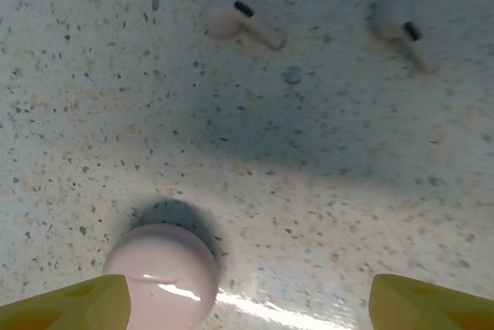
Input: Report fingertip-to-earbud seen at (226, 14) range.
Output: 99 millimeters.
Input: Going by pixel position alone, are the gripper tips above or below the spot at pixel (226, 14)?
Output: Below.
